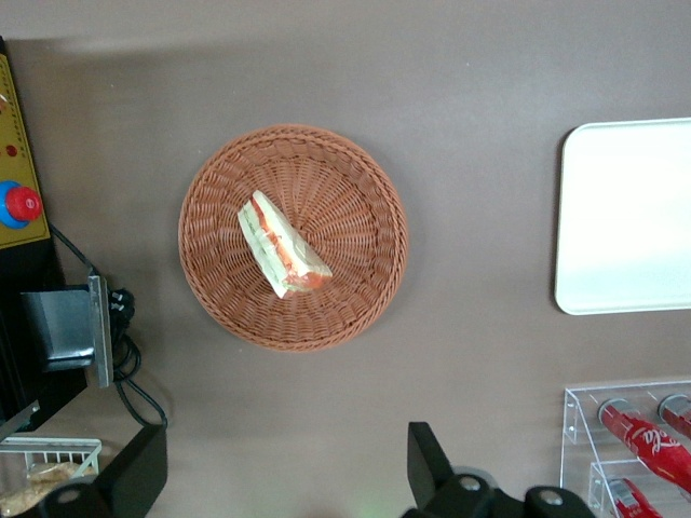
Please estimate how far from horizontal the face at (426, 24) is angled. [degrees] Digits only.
0
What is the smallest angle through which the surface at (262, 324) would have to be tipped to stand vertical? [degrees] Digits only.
36
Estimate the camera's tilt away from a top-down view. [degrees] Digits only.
12
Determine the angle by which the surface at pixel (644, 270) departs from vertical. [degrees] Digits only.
90
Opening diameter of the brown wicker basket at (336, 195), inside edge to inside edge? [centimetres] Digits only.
27.4
